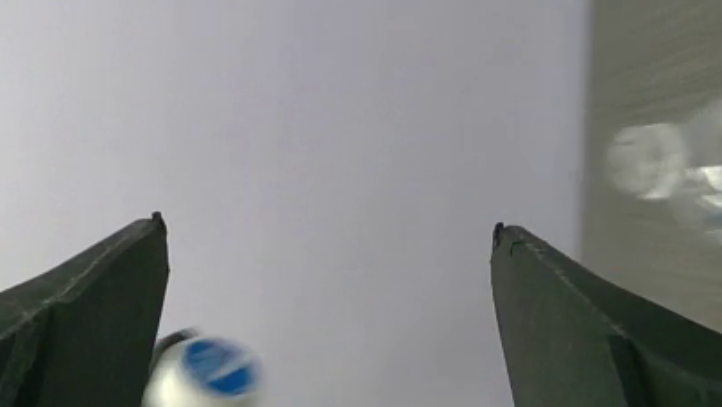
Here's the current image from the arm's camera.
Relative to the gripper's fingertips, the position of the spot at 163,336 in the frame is lower.
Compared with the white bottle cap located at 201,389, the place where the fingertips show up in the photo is higher.
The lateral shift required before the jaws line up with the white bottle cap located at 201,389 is 1.4 inches left.
